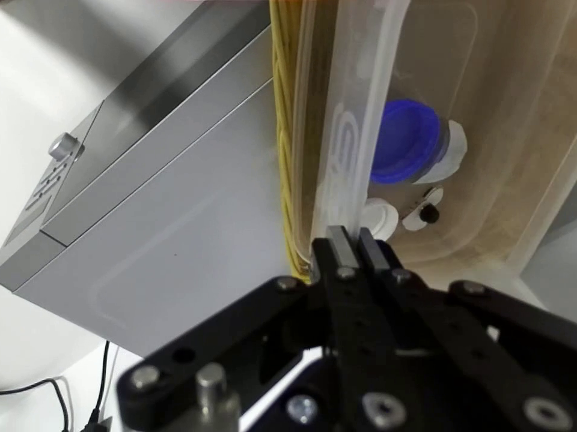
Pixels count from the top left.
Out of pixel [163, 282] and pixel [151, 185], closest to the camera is pixel [151, 185].
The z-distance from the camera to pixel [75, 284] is thirty-two centimetres.
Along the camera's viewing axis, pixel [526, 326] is eleven centimetres out.
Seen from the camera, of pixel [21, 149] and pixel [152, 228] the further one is pixel [21, 149].
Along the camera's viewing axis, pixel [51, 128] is forty-nine centimetres out.
